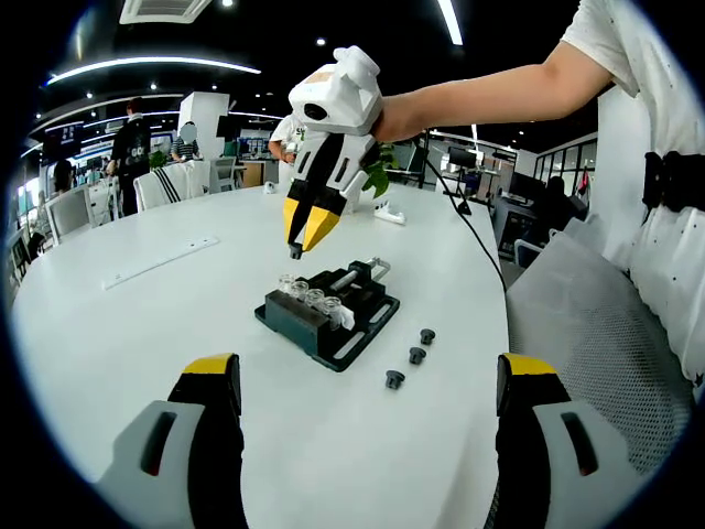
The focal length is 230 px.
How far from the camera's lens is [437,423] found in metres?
0.168

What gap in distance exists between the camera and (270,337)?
10.13 inches

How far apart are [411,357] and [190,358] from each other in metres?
0.255

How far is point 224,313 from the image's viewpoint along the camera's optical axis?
27.9 centimetres

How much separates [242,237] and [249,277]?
0.709ft

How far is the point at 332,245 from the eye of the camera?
0.552 metres

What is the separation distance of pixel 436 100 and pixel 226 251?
0.490 m

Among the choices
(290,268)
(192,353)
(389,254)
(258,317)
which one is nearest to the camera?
(192,353)

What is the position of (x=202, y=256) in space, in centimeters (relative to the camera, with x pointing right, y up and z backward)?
(-33.4, -0.3, -42.8)

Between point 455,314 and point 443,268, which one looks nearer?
point 455,314

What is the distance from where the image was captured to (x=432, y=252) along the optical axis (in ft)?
1.939

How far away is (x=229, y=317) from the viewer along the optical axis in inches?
10.82

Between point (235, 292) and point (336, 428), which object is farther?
point (235, 292)

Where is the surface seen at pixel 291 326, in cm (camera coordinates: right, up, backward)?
(-6.8, -7.7, -23.3)

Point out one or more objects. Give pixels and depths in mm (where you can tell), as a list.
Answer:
- grey mesh chair (584,321)
- dark vise (329,325): 233 mm
- white power strip (161,261): 365 mm

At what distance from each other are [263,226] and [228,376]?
0.622 meters

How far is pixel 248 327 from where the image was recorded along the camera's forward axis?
0.265 metres

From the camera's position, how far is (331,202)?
0.209 m
